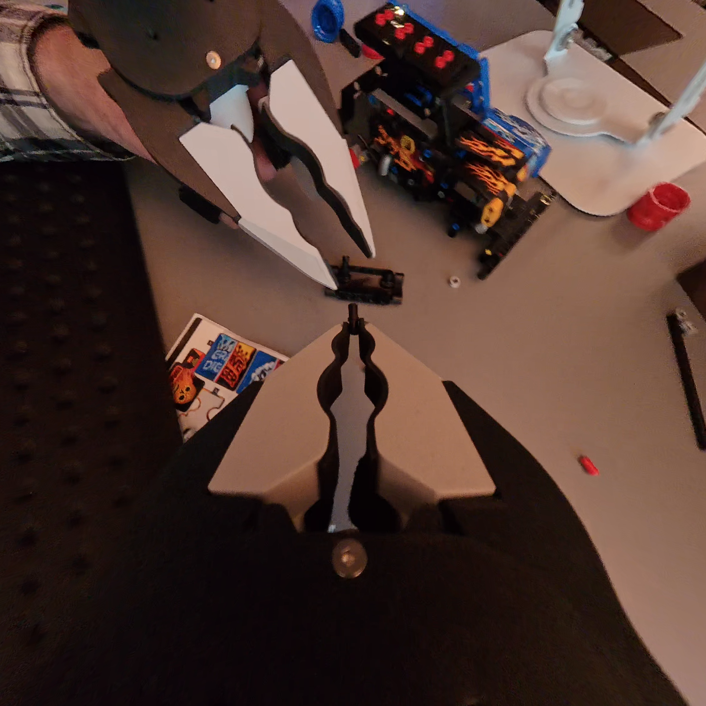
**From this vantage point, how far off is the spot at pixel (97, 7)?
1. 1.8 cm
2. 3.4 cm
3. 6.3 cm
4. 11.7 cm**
4

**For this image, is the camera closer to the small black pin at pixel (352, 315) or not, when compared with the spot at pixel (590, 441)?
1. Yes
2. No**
1

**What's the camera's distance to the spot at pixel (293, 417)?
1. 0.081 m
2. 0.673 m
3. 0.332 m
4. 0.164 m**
1

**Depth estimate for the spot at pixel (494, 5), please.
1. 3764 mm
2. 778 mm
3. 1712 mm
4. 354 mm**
4

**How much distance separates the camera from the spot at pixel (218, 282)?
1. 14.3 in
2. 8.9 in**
2

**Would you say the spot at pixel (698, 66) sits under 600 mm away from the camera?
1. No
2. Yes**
2

